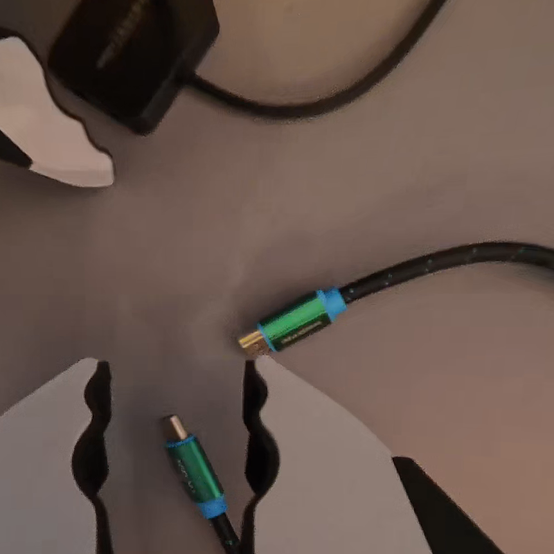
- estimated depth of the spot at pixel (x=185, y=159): 24.4 centimeters
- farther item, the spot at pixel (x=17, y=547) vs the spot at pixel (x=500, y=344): the spot at pixel (x=500, y=344)
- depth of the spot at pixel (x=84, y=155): 21.1 centimeters
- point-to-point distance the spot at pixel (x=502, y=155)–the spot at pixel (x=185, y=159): 12.5 centimeters
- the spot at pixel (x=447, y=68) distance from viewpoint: 24.2 centimeters
